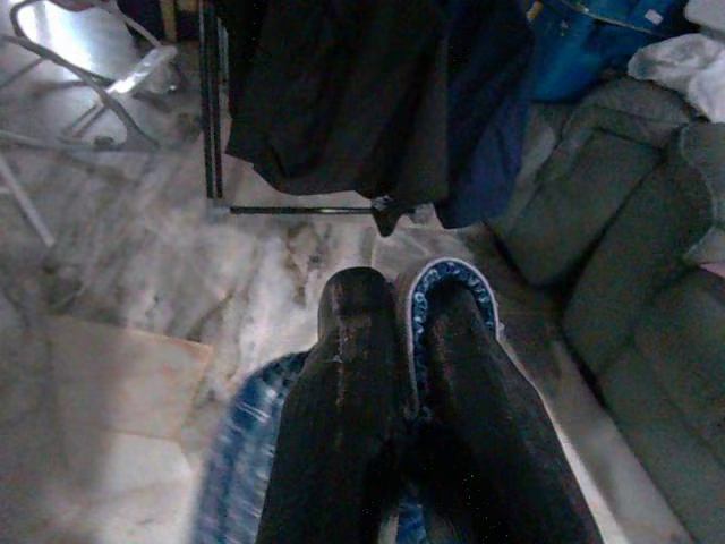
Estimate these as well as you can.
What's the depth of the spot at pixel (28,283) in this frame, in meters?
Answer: Roughly 0.860 meters
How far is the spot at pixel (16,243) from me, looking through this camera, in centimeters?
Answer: Roughly 90.8 centimeters
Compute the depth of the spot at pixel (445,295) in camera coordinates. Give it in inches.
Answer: Roughly 3.0 inches
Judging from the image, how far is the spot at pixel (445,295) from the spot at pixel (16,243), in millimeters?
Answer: Roughly 1093 millimeters
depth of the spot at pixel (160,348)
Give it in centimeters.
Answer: Roughly 83.8 centimeters
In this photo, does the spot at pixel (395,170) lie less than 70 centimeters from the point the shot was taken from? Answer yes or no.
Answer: Yes
